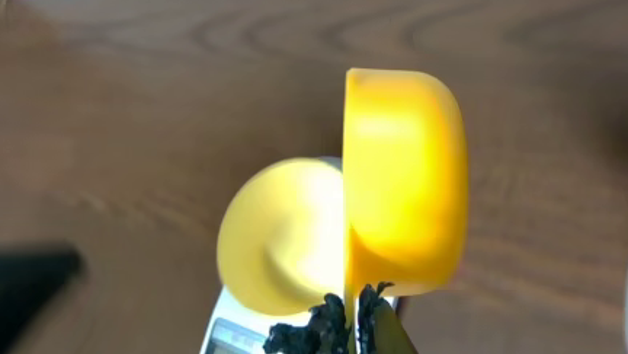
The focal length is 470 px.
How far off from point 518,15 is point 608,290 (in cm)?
25.6

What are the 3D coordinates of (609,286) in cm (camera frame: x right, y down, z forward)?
(20.5, 7.6, 31.5)

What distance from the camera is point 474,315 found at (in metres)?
0.345

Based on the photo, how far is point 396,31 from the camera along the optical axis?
480mm

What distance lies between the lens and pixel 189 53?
60.6cm

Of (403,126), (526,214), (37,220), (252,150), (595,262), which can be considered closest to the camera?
(403,126)

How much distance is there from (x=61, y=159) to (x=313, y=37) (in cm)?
36.9

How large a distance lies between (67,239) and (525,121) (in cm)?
51.1

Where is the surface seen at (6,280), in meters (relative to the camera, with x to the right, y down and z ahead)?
(-0.148, 0.050, 0.234)

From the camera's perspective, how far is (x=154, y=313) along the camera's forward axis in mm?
469

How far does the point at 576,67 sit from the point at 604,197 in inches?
4.64

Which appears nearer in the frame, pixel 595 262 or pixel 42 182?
pixel 595 262

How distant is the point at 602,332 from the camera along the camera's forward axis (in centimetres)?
30.7

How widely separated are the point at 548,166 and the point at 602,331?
126 millimetres

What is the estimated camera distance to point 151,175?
54.7 cm

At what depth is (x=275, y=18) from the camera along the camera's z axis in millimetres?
565

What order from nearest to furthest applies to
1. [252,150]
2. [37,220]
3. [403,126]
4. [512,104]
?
[403,126]
[512,104]
[252,150]
[37,220]

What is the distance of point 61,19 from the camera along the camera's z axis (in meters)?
0.780

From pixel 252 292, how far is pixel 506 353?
0.618 ft

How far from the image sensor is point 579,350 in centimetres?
30.9

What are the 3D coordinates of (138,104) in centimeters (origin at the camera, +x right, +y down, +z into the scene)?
(-22.1, -9.2, 60.8)

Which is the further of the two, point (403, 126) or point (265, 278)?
point (265, 278)

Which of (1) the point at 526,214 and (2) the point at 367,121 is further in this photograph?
(1) the point at 526,214
